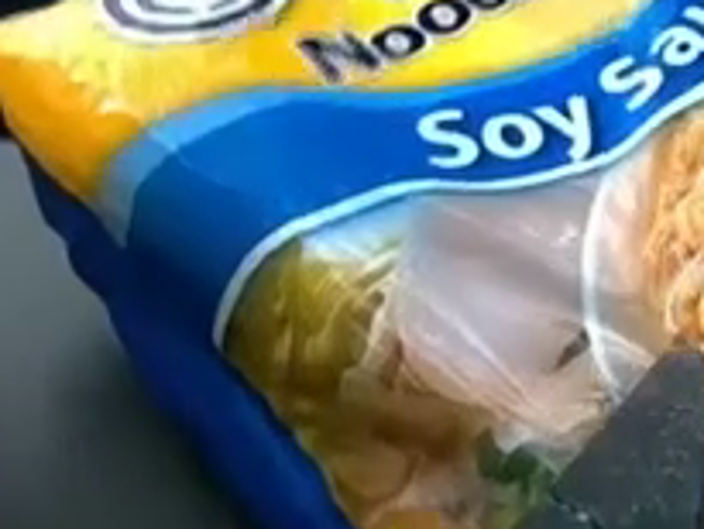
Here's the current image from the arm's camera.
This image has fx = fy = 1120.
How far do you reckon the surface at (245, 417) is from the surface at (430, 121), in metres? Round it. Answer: 0.04
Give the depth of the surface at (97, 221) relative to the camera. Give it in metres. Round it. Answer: 0.13
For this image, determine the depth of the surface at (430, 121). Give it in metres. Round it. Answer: 0.12
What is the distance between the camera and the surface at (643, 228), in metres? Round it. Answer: 0.11
